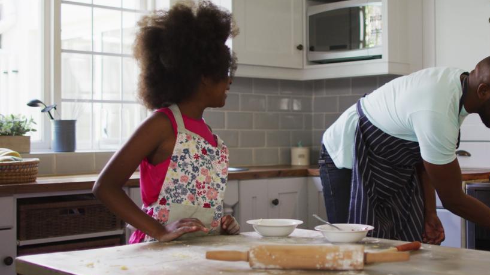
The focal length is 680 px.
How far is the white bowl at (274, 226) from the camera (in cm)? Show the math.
Edges: (246, 222), (303, 222)
Physical size ~ 14.8 cm
Size in pixels = 303 - 246 = 57 px
Distance from the camera = focal length * physical size / size in pixels = 680 * 14.8 / 57 = 176.6 cm
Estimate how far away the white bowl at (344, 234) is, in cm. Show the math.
Edges: (314, 228), (373, 228)
Physical size ~ 14.1 cm
Size in pixels = 373 - 314 = 59 px
Distance from the camera = focal length * physical size / size in pixels = 680 * 14.1 / 59 = 162.5 cm
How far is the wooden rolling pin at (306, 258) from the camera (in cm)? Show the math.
Edges: (205, 257), (410, 257)
Physical size ~ 40.2 cm
Size in pixels = 410 - 205 = 205 px
Distance from the camera = focal length * physical size / size in pixels = 680 * 40.2 / 205 = 133.3 cm
